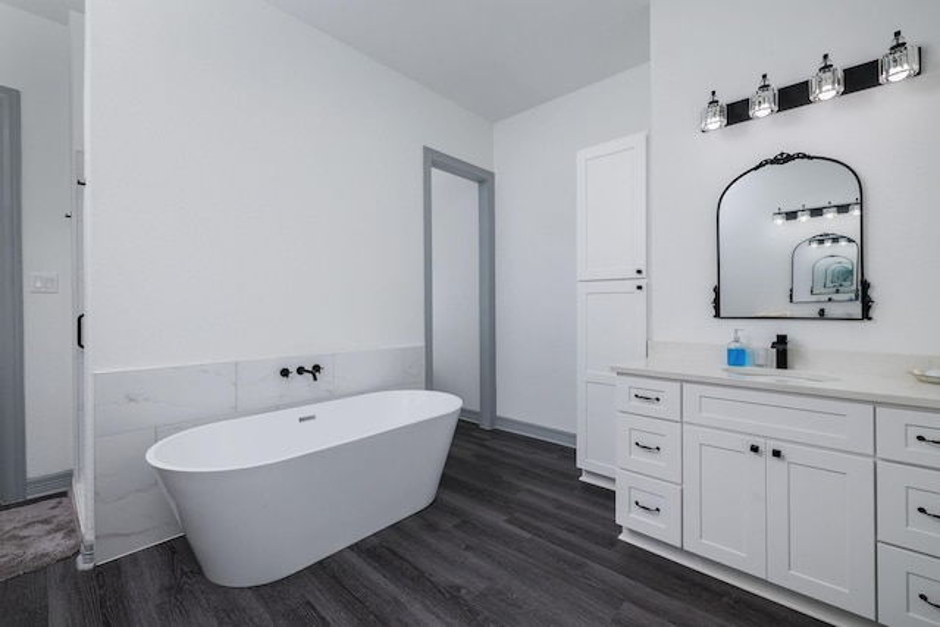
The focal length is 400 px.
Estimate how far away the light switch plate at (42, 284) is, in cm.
239.6
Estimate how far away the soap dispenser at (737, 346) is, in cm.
195.5
